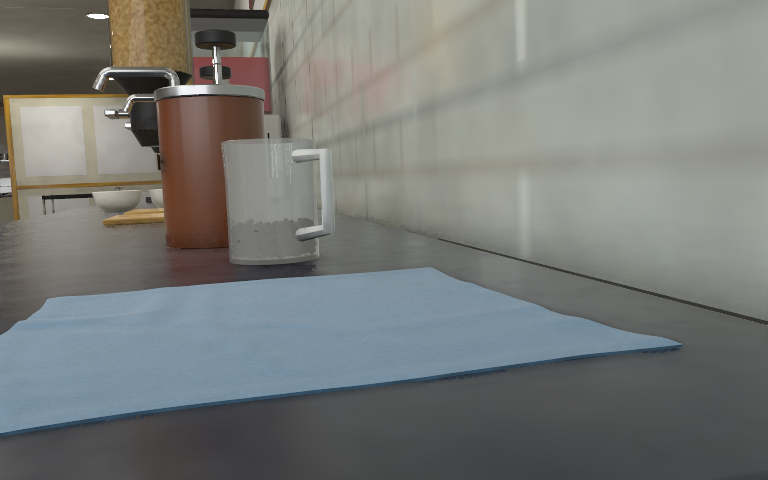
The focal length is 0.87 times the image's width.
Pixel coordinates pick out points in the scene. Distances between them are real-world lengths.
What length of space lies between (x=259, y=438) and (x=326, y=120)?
1.335 meters

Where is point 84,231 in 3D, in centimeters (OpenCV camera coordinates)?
(-50.4, -1.4, 113.5)

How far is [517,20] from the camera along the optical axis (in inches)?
21.63

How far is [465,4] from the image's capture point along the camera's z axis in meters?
0.656

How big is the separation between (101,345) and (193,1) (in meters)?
5.801

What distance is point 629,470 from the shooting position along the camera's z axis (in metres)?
0.167

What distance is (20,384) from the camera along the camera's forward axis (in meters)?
0.255

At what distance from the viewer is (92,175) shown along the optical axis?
8432 millimetres

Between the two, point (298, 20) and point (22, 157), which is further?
point (22, 157)

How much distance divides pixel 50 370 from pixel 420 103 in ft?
2.004

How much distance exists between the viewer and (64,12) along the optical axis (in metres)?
6.177

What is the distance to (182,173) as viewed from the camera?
0.755 metres

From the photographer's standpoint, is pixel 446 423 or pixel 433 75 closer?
pixel 446 423

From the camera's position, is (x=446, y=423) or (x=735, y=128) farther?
(x=735, y=128)

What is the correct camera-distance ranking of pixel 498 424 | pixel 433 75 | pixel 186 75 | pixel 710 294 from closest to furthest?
1. pixel 498 424
2. pixel 710 294
3. pixel 433 75
4. pixel 186 75

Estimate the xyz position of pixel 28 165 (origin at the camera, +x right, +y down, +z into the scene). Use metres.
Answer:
(-4.345, -0.910, 8.241)

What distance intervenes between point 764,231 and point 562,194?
0.620 feet

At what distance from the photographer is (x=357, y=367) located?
26.2 cm

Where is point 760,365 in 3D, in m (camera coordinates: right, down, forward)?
(0.138, 0.046, 0.248)

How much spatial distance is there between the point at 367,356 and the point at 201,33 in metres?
0.611

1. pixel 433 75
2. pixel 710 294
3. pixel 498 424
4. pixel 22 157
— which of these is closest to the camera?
pixel 498 424

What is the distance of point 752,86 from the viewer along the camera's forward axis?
1.037 feet

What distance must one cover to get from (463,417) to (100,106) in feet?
29.775
